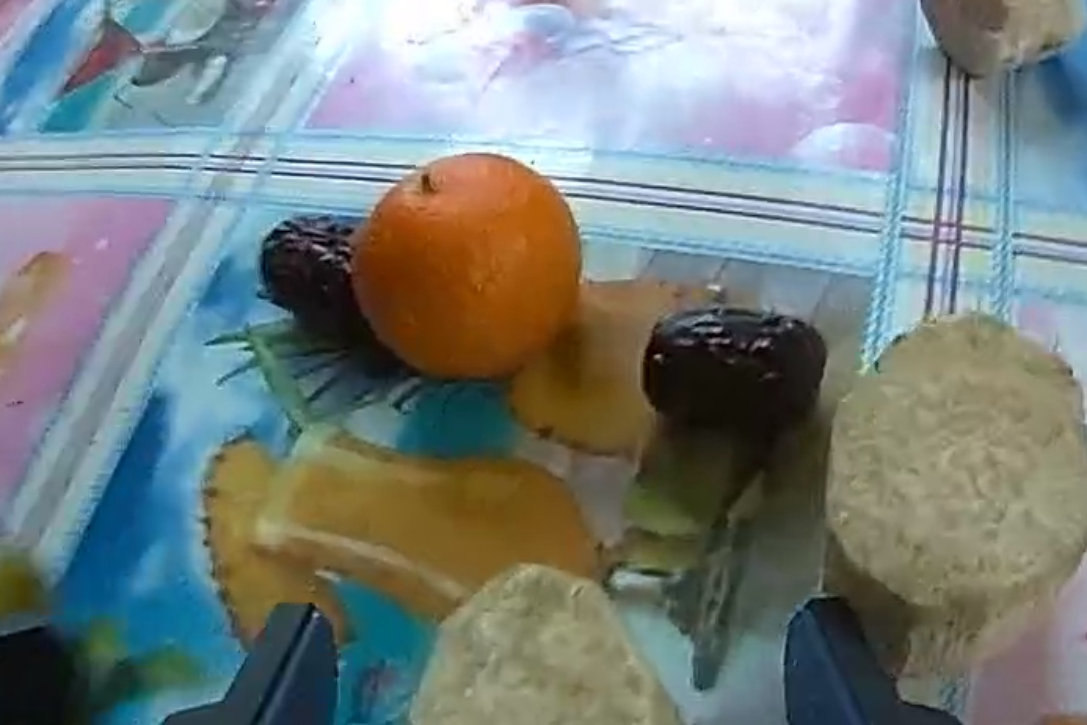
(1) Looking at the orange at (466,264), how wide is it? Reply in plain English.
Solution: Around 3.5 cm across.
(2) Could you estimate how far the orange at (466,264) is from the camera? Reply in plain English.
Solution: That's 13.9 cm.
